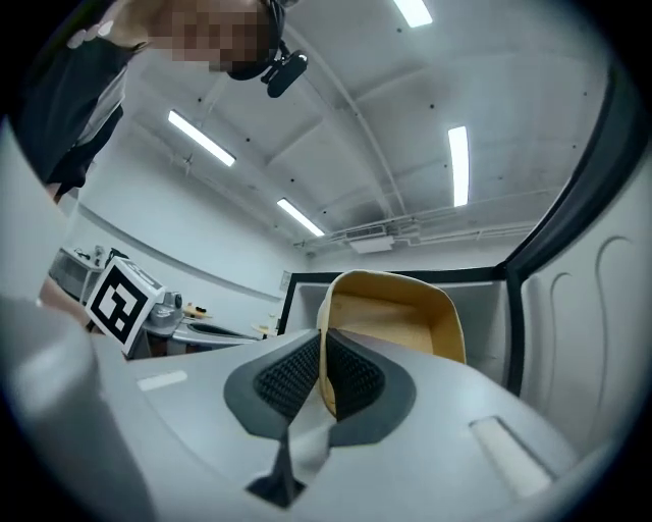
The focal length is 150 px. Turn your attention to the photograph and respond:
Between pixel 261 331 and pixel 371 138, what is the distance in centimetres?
332.0

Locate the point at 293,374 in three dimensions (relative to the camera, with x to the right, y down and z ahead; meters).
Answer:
(-0.017, 0.063, 0.070)

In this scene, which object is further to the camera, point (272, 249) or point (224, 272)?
point (272, 249)

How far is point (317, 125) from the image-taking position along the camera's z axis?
1.72m

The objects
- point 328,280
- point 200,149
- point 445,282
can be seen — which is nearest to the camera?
point 445,282

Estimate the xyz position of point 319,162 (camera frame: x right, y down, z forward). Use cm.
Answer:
(-11.3, -158.0, 236.4)

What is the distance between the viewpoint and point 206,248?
2.66m

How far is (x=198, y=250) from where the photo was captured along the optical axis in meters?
2.53

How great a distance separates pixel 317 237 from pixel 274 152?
2203 mm

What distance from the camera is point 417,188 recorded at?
2.52m

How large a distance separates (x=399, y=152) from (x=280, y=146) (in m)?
1.90

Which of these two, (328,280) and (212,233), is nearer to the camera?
(328,280)

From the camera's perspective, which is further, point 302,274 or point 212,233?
point 212,233

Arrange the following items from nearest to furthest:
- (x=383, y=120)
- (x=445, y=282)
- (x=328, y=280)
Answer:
(x=445, y=282) → (x=328, y=280) → (x=383, y=120)

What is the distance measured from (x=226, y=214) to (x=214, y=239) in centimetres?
61.9

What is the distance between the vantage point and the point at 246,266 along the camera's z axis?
10.826ft

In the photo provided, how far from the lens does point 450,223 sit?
8.243 ft

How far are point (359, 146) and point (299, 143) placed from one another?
891 mm

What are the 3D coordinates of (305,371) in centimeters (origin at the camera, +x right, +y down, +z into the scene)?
(-1.2, 6.7, 7.7)

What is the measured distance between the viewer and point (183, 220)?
232.4 cm

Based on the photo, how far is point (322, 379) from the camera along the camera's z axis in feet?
0.28

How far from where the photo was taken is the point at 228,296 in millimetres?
2935

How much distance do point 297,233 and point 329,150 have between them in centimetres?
234.3
